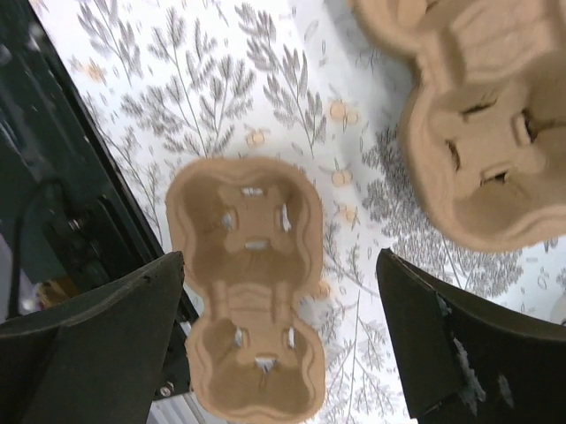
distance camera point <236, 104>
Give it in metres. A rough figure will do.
roughly 0.25 m

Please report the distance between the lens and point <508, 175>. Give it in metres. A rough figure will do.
roughly 0.21 m

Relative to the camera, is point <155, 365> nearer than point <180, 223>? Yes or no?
yes

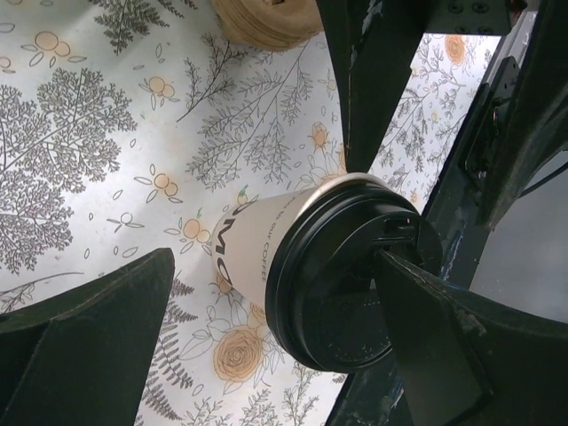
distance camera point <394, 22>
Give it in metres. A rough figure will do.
roughly 0.15 m

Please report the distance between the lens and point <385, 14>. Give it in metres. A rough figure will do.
roughly 0.14 m

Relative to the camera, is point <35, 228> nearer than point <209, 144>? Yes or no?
yes

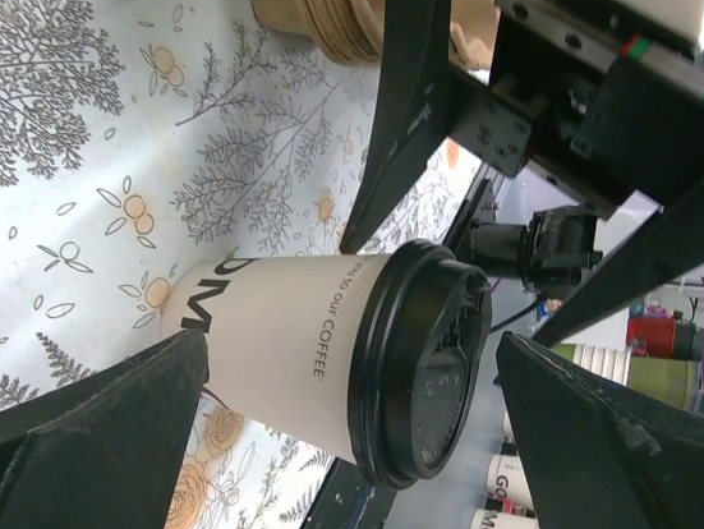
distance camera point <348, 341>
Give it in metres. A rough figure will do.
roughly 0.16 m

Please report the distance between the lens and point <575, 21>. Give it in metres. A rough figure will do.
roughly 0.15 m

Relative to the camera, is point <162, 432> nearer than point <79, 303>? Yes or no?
yes

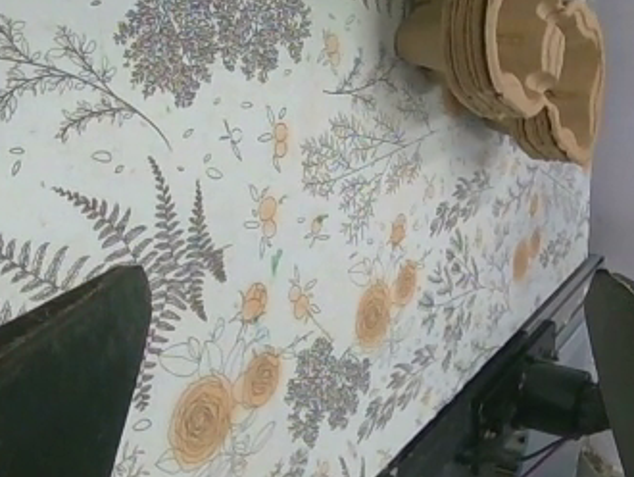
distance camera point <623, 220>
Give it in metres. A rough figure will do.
roughly 0.88 m

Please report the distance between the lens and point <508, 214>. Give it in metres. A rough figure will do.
roughly 0.63 m

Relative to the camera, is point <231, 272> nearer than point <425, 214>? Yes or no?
yes

